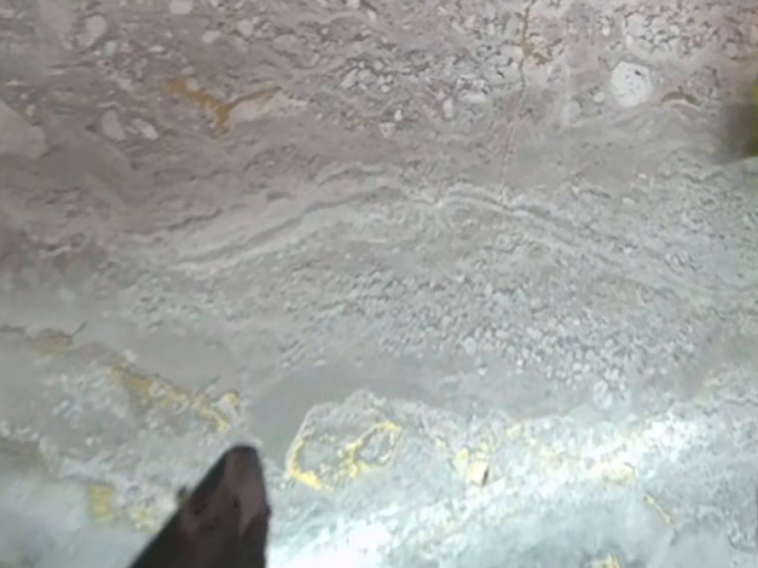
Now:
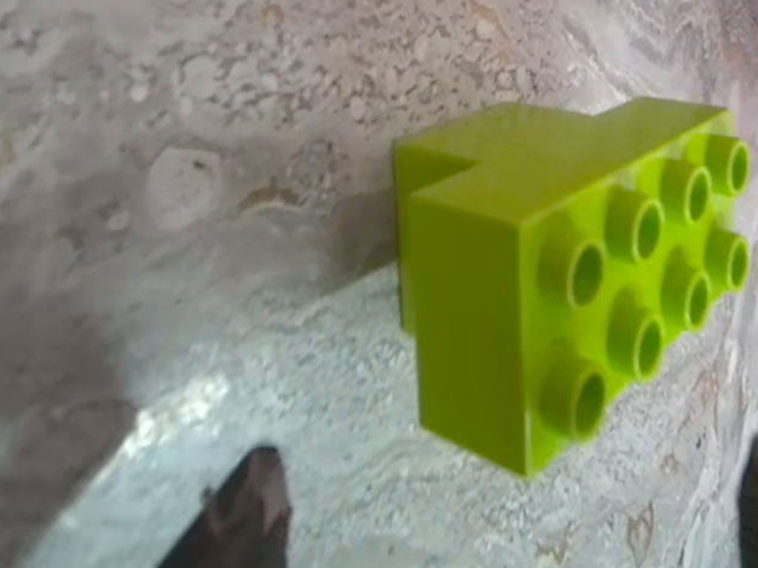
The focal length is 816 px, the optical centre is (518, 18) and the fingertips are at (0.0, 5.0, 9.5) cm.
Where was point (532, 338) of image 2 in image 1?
out of view
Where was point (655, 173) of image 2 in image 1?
out of view
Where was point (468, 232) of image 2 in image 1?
out of view
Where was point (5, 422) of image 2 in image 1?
[553, 187]
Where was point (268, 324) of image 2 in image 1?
[682, 173]
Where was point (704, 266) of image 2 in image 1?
out of view
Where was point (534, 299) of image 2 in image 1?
out of view
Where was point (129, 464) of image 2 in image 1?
[610, 230]
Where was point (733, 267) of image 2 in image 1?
out of view
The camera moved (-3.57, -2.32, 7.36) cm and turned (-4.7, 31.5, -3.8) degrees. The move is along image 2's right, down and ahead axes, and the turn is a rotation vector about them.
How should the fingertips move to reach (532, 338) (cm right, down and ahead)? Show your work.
In image 1: out of view, so can't triangulate
Depth by eye ≈ 10.1 cm
Right of the camera ≈ 0.2 cm
Down from the camera ≈ 3.7 cm
Offset = (right, down, depth) - fingertips = (0.2, 3.7, 10.1) - (0.0, 5.0, 9.5) = (0.2, -1.3, 0.6) cm
Between the fingers? maybe
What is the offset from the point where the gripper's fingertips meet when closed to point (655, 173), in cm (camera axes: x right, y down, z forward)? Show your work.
In image 1: out of view, so can't triangulate
Depth by eye ≈ 12.5 cm
Right of the camera ≈ 2.1 cm
Down from the camera ≈ 2.2 cm
Offset = (right, down, depth) - fingertips = (2.1, 2.2, 12.5) - (0.0, 5.0, 9.5) = (2.1, -2.8, 3.0) cm
Between the fingers? no
